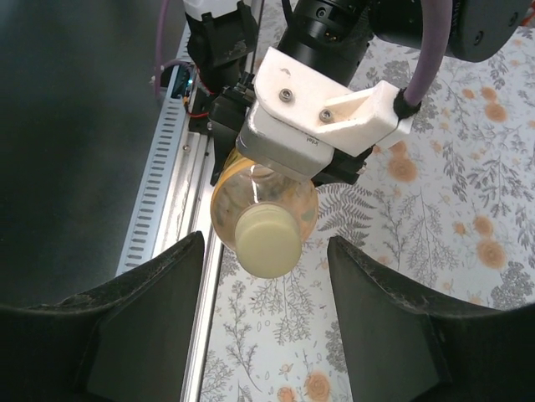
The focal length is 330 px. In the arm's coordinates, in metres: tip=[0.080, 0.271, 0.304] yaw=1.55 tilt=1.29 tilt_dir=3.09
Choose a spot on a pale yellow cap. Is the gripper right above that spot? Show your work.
Pale yellow cap: pixel (267, 241)
Spot straight below the gripper: (265, 242)
Offset right in the picture ≈ 0.001 m
Offset up in the picture ≈ -0.002 m
Picture right, in the arm's axes = (cos(yaw), sin(yaw)) = (cos(1.55), sin(1.55)) = (0.021, 1.000)
Picture up, in the arm's axes = (-sin(yaw), cos(yaw)) = (-1.000, 0.021)
Move = offset right × picture right + offset up × picture up = 0.001 × (0.021, 1.000) + (-0.002) × (-1.000, 0.021) = (0.002, 0.001) m
Target = tip + move = (0.080, 0.271) + (0.002, 0.001) = (0.082, 0.272) m
Length of the move = √(0.002² + 0.001²) = 0.002 m
Lined up (within 0.02 m)? 0.002 < 0.02, so yes
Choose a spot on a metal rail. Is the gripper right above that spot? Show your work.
Metal rail: pixel (180, 176)
Spot straight below the gripper: (265, 242)
Offset right in the picture ≈ -0.105 m
Offset up in the picture ≈ 0.184 m
Picture right, in the arm's axes = (cos(yaw), sin(yaw)) = (cos(1.55), sin(1.55)) = (0.021, 1.000)
Picture up, in the arm's axes = (-sin(yaw), cos(yaw)) = (-1.000, 0.021)
Move = offset right × picture right + offset up × picture up = -0.105 × (0.021, 1.000) + 0.184 × (-1.000, 0.021) = (-0.186, -0.101) m
Target = tip + move = (0.080, 0.271) + (-0.186, -0.101) = (-0.106, 0.170) m
Length of the move = √((-0.186)² + (-0.101)²) = 0.212 m
Lined up (within 0.02 m)? 0.212 ≥ 0.02, so no
